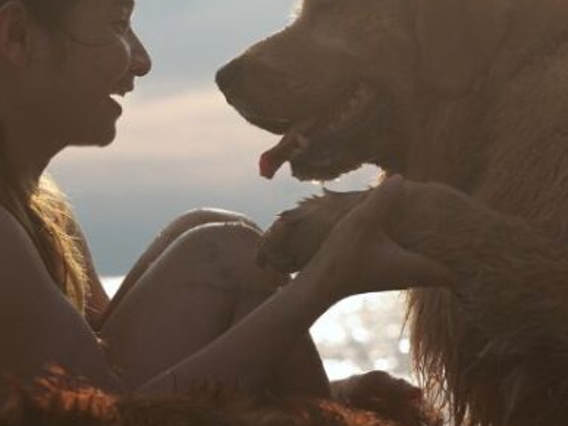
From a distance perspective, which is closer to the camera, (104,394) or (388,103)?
(104,394)

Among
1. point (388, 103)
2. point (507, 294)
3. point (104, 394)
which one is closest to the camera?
point (104, 394)

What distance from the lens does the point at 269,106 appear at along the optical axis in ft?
15.5

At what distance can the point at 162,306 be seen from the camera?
3.84m

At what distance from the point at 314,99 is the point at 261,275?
0.87 metres

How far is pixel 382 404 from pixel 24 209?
1066mm

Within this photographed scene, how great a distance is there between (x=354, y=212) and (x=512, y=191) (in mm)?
605

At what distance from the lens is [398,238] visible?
388 centimetres

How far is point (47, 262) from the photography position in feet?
13.5

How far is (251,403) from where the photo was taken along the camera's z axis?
2732 mm

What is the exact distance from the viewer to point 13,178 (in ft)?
13.2

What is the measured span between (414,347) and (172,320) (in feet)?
2.76

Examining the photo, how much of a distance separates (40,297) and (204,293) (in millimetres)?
545

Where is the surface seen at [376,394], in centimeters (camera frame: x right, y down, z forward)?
(22, 44, 385)

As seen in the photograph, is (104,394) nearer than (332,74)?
Yes

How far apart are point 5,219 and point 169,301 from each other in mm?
511

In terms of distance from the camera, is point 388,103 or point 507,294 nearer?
point 507,294

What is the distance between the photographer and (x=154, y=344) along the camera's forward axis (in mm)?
3804

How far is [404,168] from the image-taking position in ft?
14.8

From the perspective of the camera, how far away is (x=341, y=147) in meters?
4.53

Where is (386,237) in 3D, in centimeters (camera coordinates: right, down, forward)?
(24, 6, 369)

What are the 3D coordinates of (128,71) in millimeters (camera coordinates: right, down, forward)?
(-419, -382, 4249)

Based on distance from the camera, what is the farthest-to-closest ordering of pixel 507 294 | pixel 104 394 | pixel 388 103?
pixel 388 103 > pixel 507 294 > pixel 104 394
